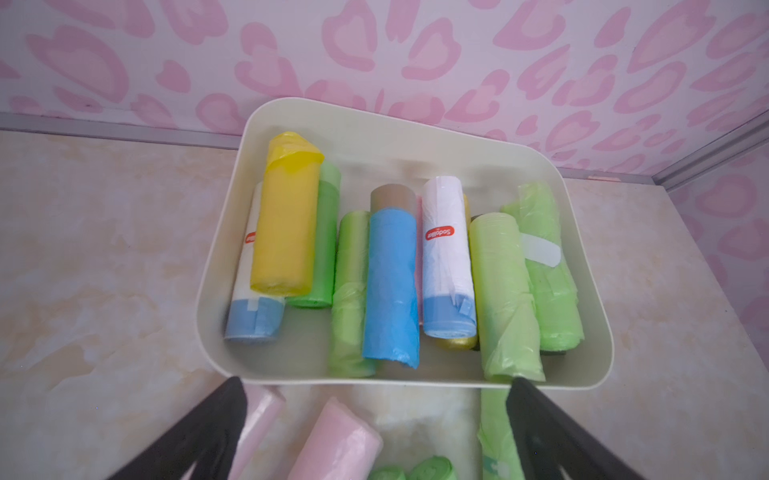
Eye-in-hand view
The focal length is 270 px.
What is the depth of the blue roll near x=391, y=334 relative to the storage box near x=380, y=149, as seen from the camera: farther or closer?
closer

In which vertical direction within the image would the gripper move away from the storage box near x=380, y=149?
down

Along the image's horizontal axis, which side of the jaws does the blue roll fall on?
right

